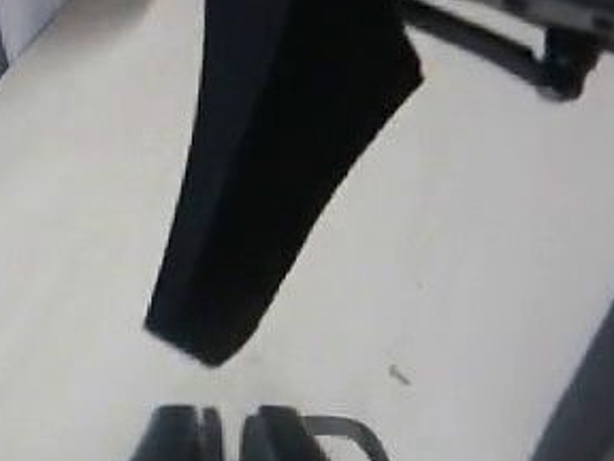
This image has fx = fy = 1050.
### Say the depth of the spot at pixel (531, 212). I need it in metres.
About 0.690 m

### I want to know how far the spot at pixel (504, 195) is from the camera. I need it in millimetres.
About 708 mm

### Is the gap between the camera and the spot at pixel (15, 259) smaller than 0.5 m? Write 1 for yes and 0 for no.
0

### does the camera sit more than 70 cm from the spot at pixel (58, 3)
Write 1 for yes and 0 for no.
1

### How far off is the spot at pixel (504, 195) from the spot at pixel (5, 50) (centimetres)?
About 46.8 cm

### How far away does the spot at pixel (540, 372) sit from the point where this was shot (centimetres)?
About 57.5 cm

